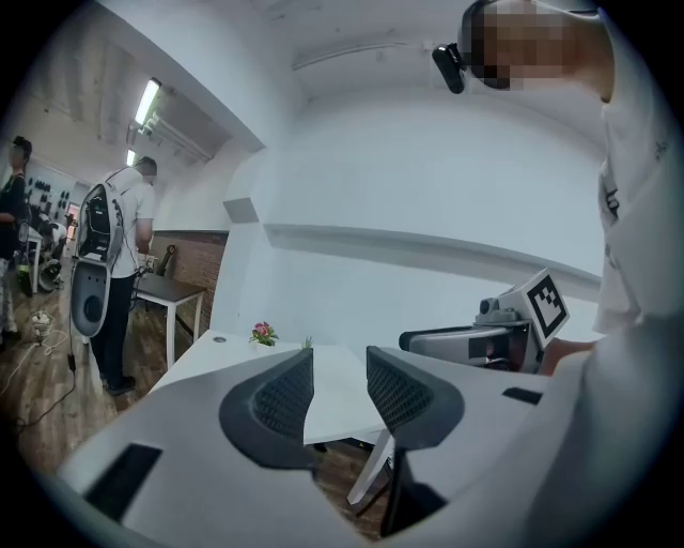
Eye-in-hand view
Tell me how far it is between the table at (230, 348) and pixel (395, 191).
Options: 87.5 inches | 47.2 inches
47.2 inches
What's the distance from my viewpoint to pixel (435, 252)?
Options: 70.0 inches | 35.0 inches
35.0 inches
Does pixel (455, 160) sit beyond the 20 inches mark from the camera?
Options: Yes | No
Yes
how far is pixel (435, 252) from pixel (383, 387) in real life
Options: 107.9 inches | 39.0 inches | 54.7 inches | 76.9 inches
39.0 inches
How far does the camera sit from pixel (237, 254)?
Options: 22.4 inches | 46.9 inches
46.9 inches
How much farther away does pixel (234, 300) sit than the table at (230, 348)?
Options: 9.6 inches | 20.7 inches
20.7 inches
